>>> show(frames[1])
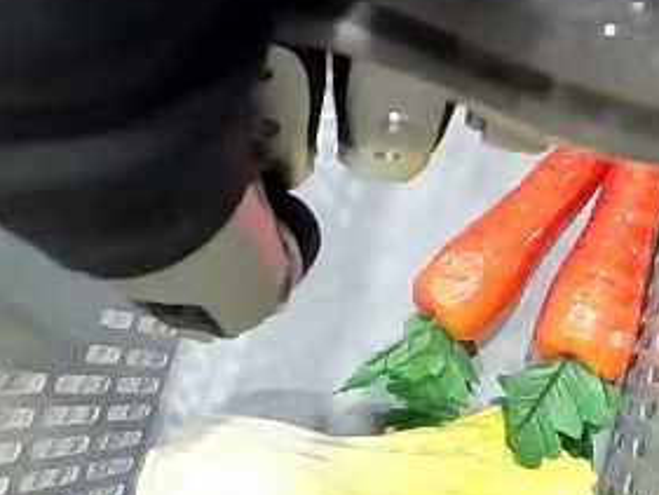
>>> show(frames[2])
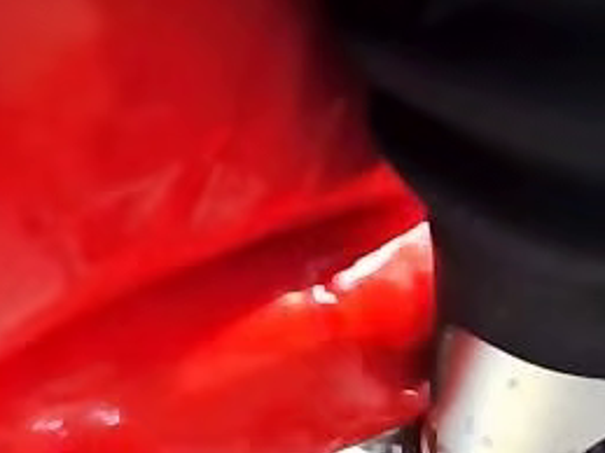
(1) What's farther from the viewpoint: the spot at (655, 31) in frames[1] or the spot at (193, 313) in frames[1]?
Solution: The spot at (193, 313) in frames[1]
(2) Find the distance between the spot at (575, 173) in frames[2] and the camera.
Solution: 6.7 centimetres
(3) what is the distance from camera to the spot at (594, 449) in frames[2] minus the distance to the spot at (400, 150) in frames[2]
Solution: 6.4 centimetres
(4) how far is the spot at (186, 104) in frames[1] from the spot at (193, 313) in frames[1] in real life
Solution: 4.4 centimetres
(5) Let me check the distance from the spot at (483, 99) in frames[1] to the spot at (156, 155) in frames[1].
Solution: 3.0 centimetres
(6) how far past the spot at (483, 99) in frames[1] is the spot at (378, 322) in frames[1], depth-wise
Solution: 31.2 centimetres
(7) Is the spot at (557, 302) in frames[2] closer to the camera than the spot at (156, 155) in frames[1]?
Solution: No
